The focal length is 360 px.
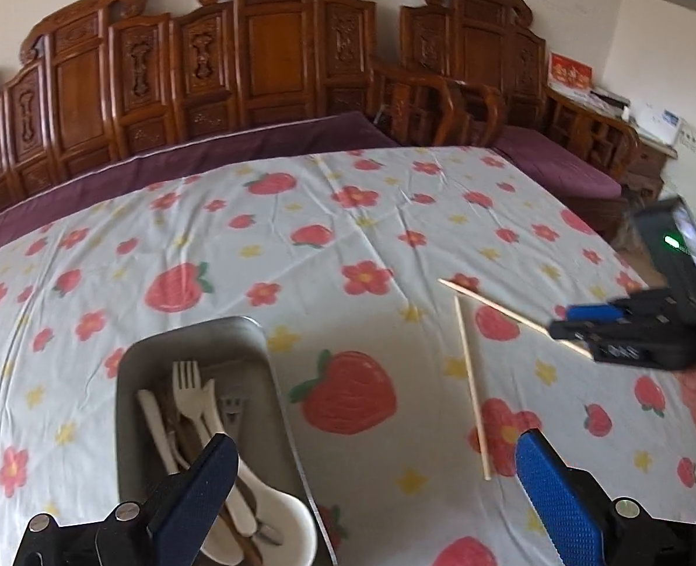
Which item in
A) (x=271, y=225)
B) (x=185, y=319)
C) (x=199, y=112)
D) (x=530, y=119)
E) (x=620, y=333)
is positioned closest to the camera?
(x=620, y=333)

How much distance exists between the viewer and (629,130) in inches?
35.51

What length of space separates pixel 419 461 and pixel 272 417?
0.116 metres

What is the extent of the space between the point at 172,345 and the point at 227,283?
0.405 ft

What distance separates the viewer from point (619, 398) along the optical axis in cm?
26.9

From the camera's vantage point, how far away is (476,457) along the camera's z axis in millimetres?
236

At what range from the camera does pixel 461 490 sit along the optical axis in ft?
0.708

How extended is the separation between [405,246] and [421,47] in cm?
112.5

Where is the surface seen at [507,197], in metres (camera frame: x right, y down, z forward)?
(0.263, -0.151, 0.552)

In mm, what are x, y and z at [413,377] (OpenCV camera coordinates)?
(55, 78, 290)

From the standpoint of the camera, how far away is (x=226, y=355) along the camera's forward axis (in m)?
0.284

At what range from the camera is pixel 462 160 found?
658 mm

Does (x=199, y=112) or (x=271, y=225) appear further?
(x=199, y=112)

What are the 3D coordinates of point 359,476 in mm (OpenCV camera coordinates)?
(6, 135, 226)

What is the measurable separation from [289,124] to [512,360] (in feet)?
3.484

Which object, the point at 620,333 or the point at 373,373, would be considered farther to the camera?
the point at 373,373

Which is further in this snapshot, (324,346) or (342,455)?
(324,346)

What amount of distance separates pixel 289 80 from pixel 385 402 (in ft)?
3.783

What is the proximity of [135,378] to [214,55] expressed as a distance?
1.142 metres

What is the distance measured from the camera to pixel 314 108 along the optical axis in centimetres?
115.4

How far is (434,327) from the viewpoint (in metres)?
0.333

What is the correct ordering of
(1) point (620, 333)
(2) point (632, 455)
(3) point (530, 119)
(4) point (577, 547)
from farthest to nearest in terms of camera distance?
(3) point (530, 119) > (2) point (632, 455) > (1) point (620, 333) > (4) point (577, 547)

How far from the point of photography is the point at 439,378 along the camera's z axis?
0.950ft
